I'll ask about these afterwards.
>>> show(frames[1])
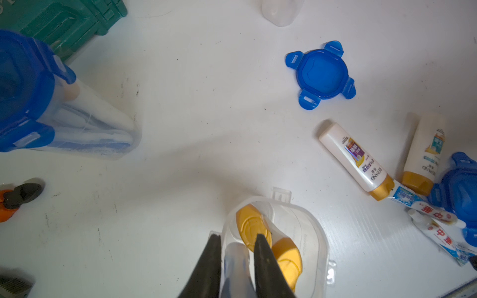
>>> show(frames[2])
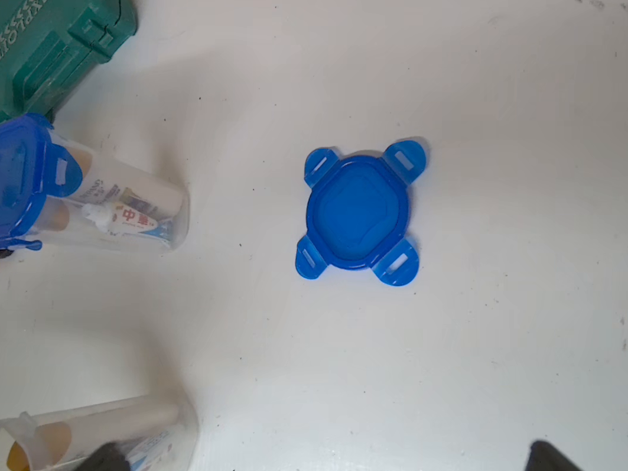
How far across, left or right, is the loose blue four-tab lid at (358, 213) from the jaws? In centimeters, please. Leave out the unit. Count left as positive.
-2.9
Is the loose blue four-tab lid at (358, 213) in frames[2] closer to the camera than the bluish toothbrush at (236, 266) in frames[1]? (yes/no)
No.
